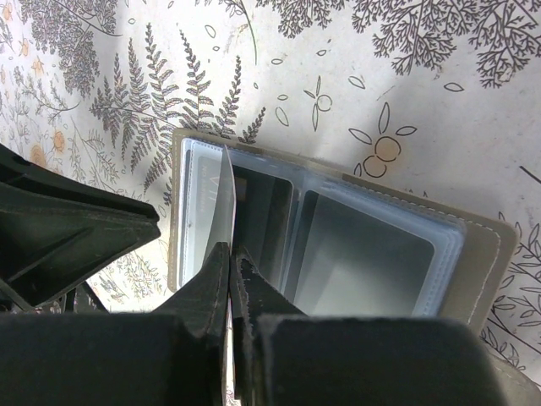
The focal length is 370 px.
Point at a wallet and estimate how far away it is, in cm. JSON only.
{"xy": [368, 251], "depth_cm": 13.5}
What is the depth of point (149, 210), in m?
0.213
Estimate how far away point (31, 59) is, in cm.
31.7
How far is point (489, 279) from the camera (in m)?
0.116
